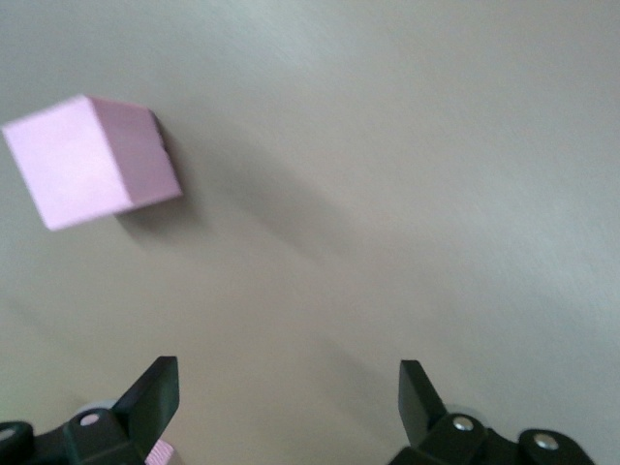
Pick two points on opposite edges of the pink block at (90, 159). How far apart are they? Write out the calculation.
True size ≈ 6.5 cm
Endpoints: (68, 98), (111, 214)
Apparent size = √((111 − 68)² + (214 − 98)²) = 124 px
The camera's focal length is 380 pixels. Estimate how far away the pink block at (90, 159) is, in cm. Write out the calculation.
Distance from the camera = focal length × true size / apparent size = 380 × 6.5 / 124 = 19.9 cm
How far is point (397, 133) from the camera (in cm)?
23.5
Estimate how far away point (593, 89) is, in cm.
21.3
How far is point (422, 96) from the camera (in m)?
0.228
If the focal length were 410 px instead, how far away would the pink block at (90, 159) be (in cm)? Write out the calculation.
Distance from the camera = focal length × true size / apparent size = 410 × 6.5 / 124 = 21.5 cm
